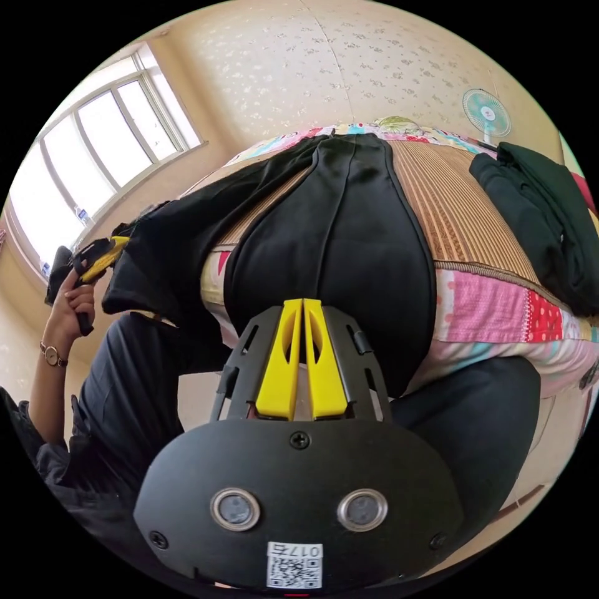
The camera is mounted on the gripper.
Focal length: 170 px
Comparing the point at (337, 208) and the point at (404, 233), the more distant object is the point at (337, 208).
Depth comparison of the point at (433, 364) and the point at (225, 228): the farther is the point at (225, 228).
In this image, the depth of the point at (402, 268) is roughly fifteen centimetres.
